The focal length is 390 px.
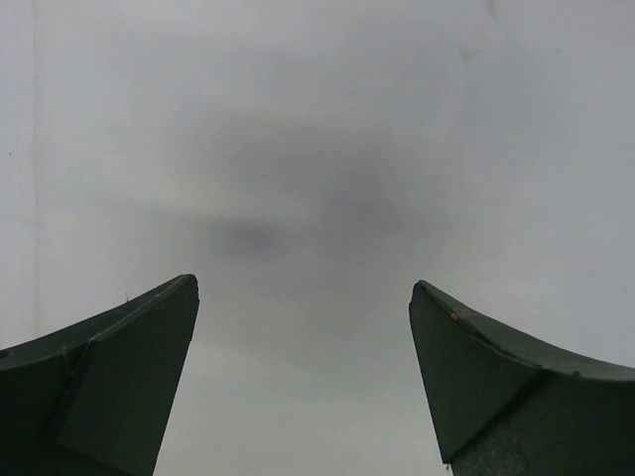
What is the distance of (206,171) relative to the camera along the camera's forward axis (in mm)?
210

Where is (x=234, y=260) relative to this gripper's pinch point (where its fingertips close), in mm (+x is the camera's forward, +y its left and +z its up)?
(77, 42, 7)

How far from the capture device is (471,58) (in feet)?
0.693

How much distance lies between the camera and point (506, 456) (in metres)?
0.074

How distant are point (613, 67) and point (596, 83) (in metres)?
0.012

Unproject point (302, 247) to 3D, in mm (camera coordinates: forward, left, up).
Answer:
(229, 8, -3)

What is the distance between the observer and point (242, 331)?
23.9 cm

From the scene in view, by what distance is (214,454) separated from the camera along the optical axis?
0.263 metres

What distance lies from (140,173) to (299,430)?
0.194m

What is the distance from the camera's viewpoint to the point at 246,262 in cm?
22.7

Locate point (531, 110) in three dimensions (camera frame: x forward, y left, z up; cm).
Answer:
(22.4, -12.5, 7.6)

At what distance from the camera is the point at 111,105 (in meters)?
0.195

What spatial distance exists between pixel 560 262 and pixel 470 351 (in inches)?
8.17

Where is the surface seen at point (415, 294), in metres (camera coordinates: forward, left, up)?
(0.142, -0.036, -0.019)

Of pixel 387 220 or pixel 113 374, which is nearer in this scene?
pixel 113 374

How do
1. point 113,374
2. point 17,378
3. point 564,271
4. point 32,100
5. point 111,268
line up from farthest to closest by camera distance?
point 564,271 → point 111,268 → point 32,100 → point 113,374 → point 17,378

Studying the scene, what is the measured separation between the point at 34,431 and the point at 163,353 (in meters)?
0.052

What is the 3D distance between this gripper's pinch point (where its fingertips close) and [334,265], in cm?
8.7

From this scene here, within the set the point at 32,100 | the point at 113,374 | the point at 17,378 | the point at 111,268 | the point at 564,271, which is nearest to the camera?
the point at 17,378

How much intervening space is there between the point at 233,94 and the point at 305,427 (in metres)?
0.216

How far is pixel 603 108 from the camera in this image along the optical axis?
0.229 m

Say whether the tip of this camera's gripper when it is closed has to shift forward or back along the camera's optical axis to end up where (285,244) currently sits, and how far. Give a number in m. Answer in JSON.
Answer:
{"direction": "forward", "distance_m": 0.078}

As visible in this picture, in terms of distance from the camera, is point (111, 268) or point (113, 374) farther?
point (111, 268)

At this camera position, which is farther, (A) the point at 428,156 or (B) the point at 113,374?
(A) the point at 428,156

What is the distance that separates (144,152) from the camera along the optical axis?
20.3cm

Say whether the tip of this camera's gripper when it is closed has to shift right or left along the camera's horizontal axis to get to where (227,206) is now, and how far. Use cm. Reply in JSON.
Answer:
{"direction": "left", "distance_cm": 4.4}

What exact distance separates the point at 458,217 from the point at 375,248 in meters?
0.054
